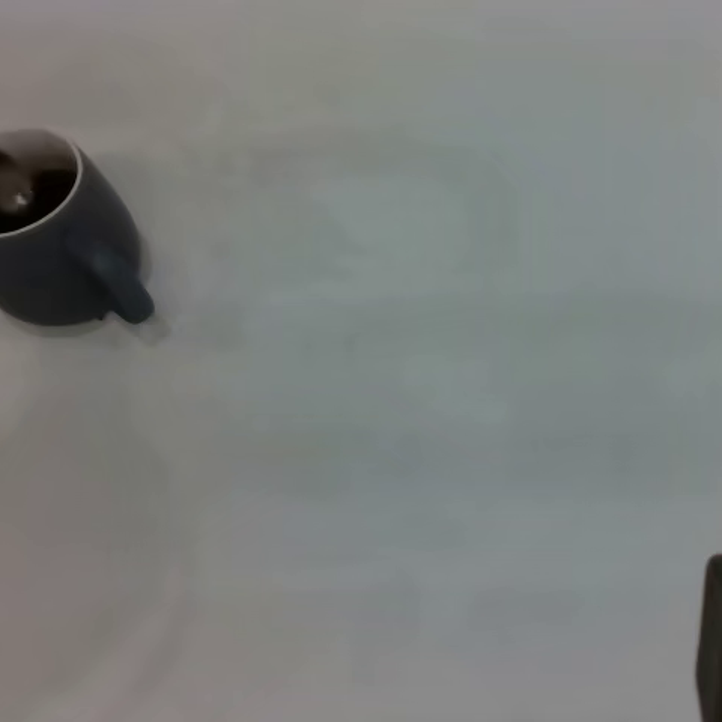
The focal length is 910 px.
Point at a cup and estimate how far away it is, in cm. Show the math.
Pixel: (62, 242)
Edges: (74, 145), (74, 324)
Apparent span = 324 − 145 = 179 px
Real span ≈ 10.5 cm
Depth = focal length × real span ÷ apparent span = 910 × 10.5 ÷ 179 = 53.4 cm
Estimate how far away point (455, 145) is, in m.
0.634
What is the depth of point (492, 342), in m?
0.556
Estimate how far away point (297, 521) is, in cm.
49.6
